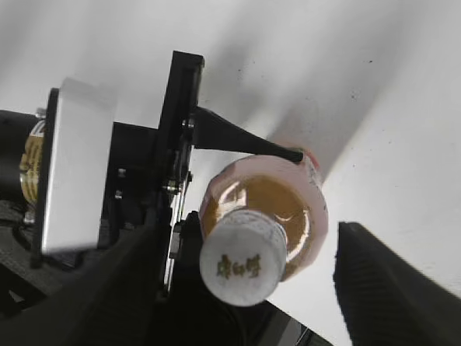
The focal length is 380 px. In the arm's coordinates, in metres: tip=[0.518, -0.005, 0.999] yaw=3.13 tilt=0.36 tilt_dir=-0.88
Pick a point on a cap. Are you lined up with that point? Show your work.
Cap: pixel (242, 267)
Spot straight below the gripper: (250, 246)
Error right in the image ≈ -0.003 m
Error up in the image ≈ -0.007 m
Image right, in the arm's axes = (cos(yaw), sin(yaw)) = (cos(3.13), sin(3.13)) = (-1.000, 0.012)
Image up, in the arm's axes = (-sin(yaw), cos(yaw)) = (-0.012, -1.000)
Move = error right × image right + error up × image up = -0.003 × (-1.000, 0.012) + (-0.007) × (-0.012, -1.000) = (0.003, 0.007) m
Target = tip + move = (0.518, -0.005) + (0.003, 0.007) = (0.521, 0.002) m
Distance to move = √(0.003² + 0.007²) = 0.008 m
Lined up (within 0.02 m)? 0.008 < 0.02, so yes
